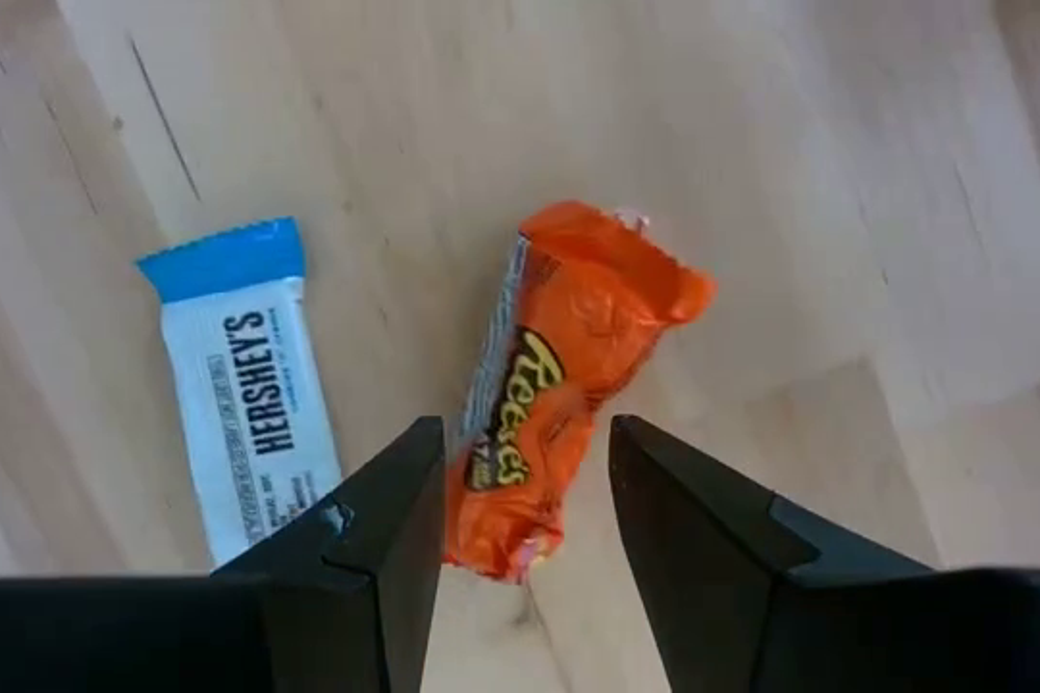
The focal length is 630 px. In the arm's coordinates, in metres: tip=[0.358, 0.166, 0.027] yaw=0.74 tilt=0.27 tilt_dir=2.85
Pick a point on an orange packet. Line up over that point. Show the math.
Orange packet: at (563, 385)
Where the gripper would land: (547, 434)
Gap right in the picture ~ 0.003 m
Gap up in the picture ~ 0.009 m
Picture right, in the arm's axes = (cos(yaw), sin(yaw)) = (cos(0.74), sin(0.74)) = (0.738, 0.674)
Picture up, in the arm's axes = (-sin(yaw), cos(yaw)) = (-0.674, 0.738)
Move = gap right * picture right + gap up * picture up = 0.003 * (0.738, 0.674) + 0.009 * (-0.674, 0.738) = (-0.004, 0.009) m
Target = tip + move = (0.358, 0.166) + (-0.004, 0.009) = (0.354, 0.175) m
Distance to move = sqrt((-0.004)**2 + 0.009**2) = 0.010 m
Lined up already (within 0.02 m)? 0.010 < 0.02, so yes
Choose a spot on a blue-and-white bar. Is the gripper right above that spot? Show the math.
Blue-and-white bar: at (257, 393)
Where the gripper would land: (547, 434)
Gap right in the picture ~ -0.062 m
Gap up in the picture ~ 0.005 m
Picture right, in the arm's axes = (cos(yaw), sin(yaw)) = (cos(0.74), sin(0.74)) = (0.738, 0.674)
Picture up, in the arm's axes = (-sin(yaw), cos(yaw)) = (-0.674, 0.738)
Move = gap right * picture right + gap up * picture up = -0.062 * (0.738, 0.674) + 0.005 * (-0.674, 0.738) = (-0.049, -0.038) m
Target = tip + move = (0.358, 0.166) + (-0.049, -0.038) = (0.309, 0.128) m
Distance to move = sqrt((-0.049)**2 + (-0.038)**2) = 0.062 m
Lined up (within 0.02 m)? 0.062 >= 0.02, so no
